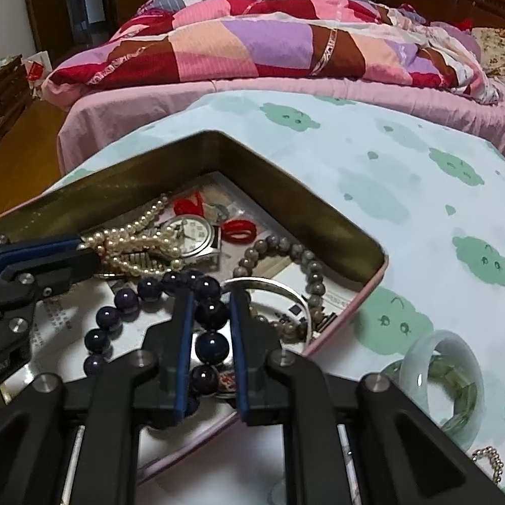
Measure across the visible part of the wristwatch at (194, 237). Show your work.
Real span: about 2.6 cm
Endpoints: (180, 246), (217, 226)
Span in the image = sqrt((217 - 180)^2 + (246 - 226)^2) = 42 px
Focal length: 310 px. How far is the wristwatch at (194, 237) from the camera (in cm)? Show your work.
Depth = focal length * real span / span in the image = 310 * 2.6 / 42 = 19.2 cm
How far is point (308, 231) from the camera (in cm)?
18.0
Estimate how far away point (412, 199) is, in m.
0.218
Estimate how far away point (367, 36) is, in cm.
81.5
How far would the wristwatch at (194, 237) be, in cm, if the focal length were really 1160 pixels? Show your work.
Depth = focal length * real span / span in the image = 1160 * 2.6 / 42 = 71.8 cm
